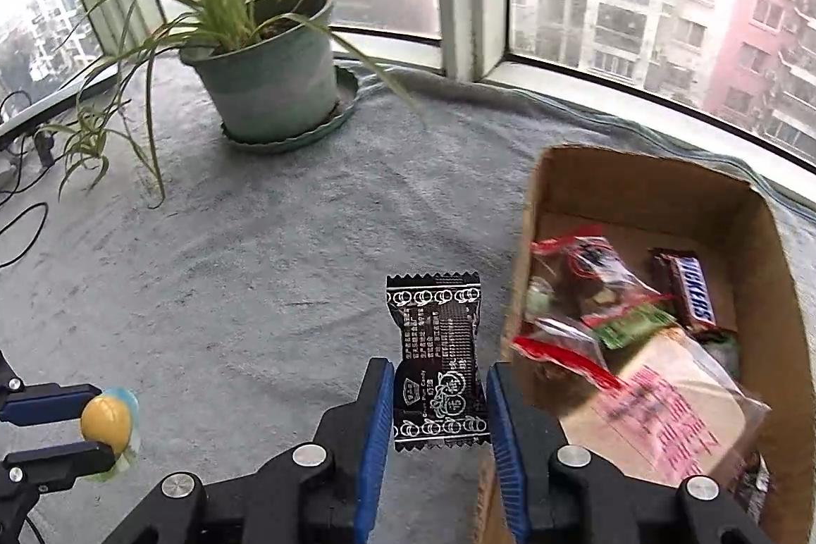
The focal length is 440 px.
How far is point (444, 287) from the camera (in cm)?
13.3
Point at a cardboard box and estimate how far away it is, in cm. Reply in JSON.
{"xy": [784, 355], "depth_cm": 18.8}
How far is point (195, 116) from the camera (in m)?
0.452
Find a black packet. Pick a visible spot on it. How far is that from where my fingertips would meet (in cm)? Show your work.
Where the fingertips would meet: pixel (438, 383), depth ≈ 12.9 cm
Black packet: pixel (435, 355), depth ≈ 12.2 cm
Forward = object depth - fingertip depth = 12.2 - 12.9 = -0.7 cm
Right of the fingertips ≈ -0.1 cm
Down from the fingertips ≈ -1.0 cm
Distance = √(forward² + right² + down²) = √((-0.7)² + (-0.1)² + (-1.0)²) = 1.2 cm
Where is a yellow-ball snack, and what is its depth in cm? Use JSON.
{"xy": [106, 418], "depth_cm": 14.0}
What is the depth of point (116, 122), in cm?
48.1
